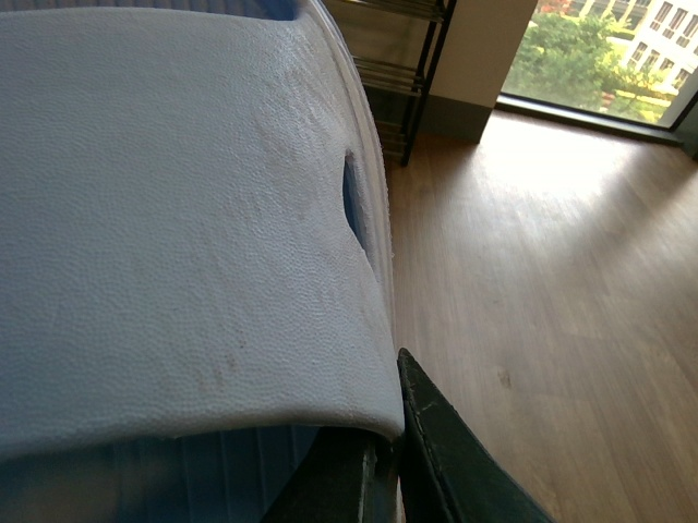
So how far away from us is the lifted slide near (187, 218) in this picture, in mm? 63mm
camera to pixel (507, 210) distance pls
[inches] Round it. 44in
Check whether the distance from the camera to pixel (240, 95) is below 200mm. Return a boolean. true
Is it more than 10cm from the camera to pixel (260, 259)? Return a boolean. false
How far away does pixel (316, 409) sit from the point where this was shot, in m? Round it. 0.06m
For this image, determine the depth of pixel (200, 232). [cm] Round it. 6cm
